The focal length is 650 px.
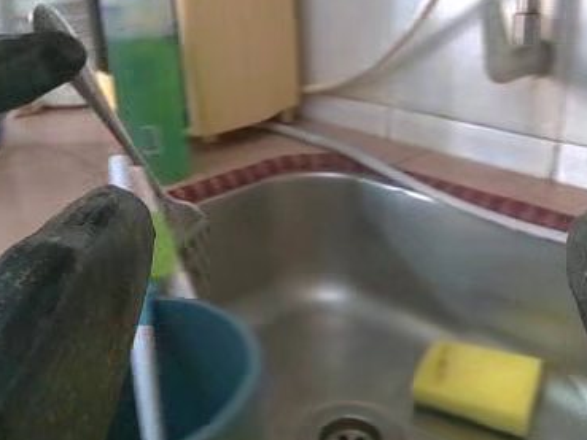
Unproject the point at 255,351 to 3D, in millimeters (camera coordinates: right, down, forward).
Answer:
(-11, 40, 195)

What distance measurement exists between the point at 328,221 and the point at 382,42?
7.85 inches

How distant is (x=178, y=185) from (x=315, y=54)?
25.4cm

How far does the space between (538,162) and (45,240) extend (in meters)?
0.564

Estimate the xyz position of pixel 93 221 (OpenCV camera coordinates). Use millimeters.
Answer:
(-26, 0, 84)

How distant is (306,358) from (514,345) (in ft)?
0.635

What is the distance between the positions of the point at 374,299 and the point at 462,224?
0.448 feet

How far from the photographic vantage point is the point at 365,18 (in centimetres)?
67.2

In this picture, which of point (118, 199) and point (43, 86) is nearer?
point (118, 199)

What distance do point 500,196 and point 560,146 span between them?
0.250 feet

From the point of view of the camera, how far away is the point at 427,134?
65.8cm

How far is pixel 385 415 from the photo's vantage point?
0.542m

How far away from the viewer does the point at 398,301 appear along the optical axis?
2.060ft

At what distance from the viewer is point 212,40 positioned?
63.3 cm

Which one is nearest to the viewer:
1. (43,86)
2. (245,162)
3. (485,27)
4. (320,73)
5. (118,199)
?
(118,199)

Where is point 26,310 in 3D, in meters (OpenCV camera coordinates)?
(-0.027, 0.009, 0.066)

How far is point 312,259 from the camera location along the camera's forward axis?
2.182ft

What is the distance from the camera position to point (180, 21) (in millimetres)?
604

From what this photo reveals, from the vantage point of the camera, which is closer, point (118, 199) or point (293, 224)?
point (118, 199)

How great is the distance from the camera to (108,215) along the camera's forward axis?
8.8 cm

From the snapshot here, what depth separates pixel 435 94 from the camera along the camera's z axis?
0.637 metres

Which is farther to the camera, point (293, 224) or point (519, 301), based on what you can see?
point (293, 224)

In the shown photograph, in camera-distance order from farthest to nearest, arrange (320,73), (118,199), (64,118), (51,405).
(64,118) > (320,73) > (118,199) > (51,405)
